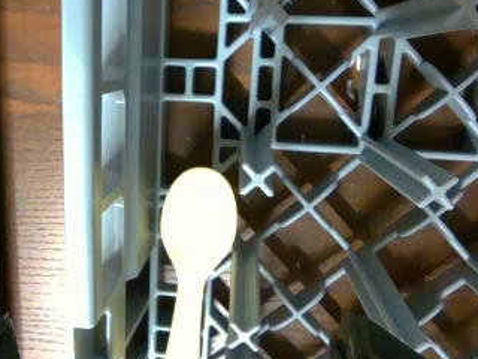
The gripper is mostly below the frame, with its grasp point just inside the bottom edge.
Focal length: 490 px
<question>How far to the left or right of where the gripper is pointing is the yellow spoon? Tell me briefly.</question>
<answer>Close to 1.3 centimeters right.</answer>
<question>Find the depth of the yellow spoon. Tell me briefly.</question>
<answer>I'd say 20.9 centimeters.</answer>
